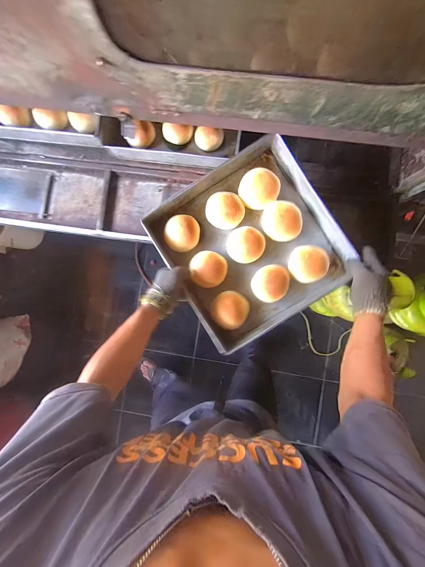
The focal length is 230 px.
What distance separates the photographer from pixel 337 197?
2.648ft

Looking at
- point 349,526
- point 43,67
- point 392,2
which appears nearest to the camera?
point 349,526

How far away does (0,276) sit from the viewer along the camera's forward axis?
156.0cm

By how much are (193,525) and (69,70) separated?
26.10 inches

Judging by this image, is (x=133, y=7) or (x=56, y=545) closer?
(x=56, y=545)

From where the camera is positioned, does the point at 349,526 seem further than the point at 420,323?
No

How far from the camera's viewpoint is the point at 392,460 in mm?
253

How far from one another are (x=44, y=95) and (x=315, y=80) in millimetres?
521

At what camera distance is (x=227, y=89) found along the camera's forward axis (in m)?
0.403

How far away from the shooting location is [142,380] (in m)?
1.337

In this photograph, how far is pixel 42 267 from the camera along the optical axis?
5.325 ft

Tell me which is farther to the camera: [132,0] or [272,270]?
[272,270]

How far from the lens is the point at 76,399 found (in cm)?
32.3

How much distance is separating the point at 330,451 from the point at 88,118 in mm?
998

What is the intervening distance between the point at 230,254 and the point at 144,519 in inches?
20.89

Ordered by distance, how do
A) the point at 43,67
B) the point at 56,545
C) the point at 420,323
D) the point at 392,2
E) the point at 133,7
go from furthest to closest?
the point at 420,323 → the point at 43,67 → the point at 133,7 → the point at 392,2 → the point at 56,545

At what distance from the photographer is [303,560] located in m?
0.158

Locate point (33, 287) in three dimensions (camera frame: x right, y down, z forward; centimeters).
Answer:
(-128.7, 2.9, 162.2)

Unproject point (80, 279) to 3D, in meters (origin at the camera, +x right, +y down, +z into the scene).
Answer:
(-1.009, -0.033, 1.728)

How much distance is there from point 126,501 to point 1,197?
1.002 metres

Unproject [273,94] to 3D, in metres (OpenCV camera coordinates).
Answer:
(0.108, -0.336, 0.402)

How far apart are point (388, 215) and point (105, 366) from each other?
0.903 meters

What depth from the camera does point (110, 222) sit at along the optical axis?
0.787m
